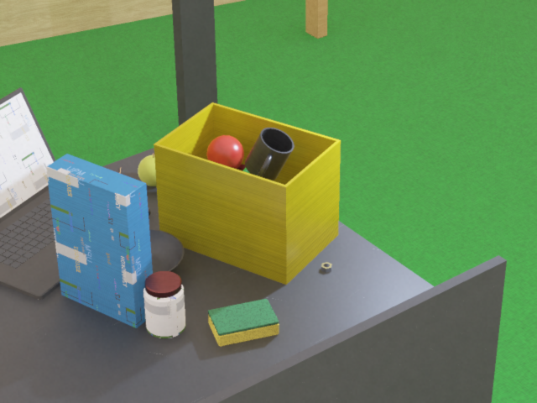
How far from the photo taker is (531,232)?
3686 millimetres

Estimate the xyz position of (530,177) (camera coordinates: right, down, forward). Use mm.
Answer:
(808, -74, 3940)

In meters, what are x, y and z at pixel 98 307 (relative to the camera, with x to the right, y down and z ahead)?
(-0.316, 0.197, 2.375)

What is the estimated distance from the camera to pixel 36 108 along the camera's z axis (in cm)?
435.3

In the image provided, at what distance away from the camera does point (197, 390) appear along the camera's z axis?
219.0cm

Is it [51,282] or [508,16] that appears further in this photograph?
[508,16]

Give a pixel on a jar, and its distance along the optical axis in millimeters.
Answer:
(164, 305), 2263 millimeters

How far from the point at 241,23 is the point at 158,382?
2.892 metres

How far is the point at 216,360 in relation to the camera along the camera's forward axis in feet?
7.406

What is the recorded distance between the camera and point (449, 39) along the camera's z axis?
15.688ft

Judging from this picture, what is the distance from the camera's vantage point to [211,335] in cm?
231.8

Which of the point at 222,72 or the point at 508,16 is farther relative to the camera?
the point at 508,16

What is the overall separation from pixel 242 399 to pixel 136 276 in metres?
0.403

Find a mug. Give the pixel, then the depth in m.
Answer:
[269,154], 2.423 m

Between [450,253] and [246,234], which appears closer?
[246,234]

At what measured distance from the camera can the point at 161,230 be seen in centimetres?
256.8

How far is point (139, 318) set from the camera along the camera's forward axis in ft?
7.660

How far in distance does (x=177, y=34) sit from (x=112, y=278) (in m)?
1.528

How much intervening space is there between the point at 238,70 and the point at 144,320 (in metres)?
2.340
